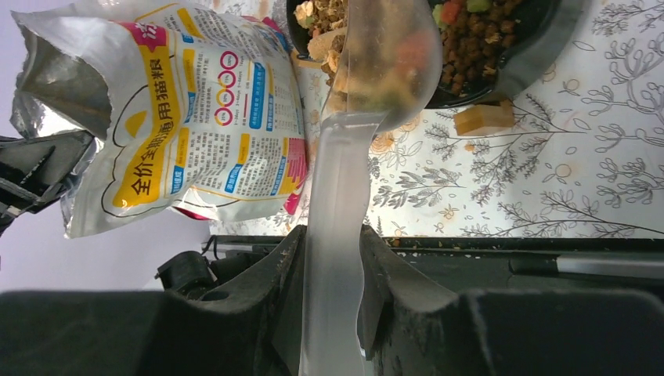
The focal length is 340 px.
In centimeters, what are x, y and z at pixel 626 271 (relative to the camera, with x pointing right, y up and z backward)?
(17.6, -4.8, -20.2)

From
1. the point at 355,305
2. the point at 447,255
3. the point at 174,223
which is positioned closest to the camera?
the point at 355,305

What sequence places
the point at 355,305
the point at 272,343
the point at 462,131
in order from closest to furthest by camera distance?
the point at 272,343 < the point at 355,305 < the point at 462,131

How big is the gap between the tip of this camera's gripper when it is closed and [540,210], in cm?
17.1

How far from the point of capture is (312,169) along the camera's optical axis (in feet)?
1.52

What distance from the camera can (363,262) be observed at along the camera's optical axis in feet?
0.38

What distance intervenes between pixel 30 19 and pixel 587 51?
0.41 meters

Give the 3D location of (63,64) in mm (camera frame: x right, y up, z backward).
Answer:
(-243, 113, -298)

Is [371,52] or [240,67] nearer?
[371,52]

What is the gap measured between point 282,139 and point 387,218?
5.99 inches

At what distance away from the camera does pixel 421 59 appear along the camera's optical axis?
130mm

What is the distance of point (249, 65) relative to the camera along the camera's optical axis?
34.1 cm

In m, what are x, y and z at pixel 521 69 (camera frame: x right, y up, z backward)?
(0.108, 0.071, -0.194)

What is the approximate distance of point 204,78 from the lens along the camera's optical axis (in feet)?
1.08

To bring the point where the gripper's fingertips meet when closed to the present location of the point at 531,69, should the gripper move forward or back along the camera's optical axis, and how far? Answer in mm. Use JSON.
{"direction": "forward", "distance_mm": 52}

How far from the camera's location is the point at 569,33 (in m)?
0.20

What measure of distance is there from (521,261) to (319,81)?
0.992 ft

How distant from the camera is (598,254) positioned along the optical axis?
8.41 inches

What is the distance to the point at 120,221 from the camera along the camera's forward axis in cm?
32.8

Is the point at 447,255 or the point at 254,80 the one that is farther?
the point at 254,80

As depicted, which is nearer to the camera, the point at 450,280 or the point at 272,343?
the point at 272,343

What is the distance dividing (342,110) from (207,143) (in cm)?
25.2

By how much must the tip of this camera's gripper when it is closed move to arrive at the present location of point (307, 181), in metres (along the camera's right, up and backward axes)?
(-0.038, 0.033, -0.321)

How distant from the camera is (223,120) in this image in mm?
344

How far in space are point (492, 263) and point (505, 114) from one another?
0.381 ft

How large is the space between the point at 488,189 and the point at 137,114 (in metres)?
0.28

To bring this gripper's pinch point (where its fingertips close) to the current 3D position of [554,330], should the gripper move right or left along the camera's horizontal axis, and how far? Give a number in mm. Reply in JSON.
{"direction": "right", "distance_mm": 21}
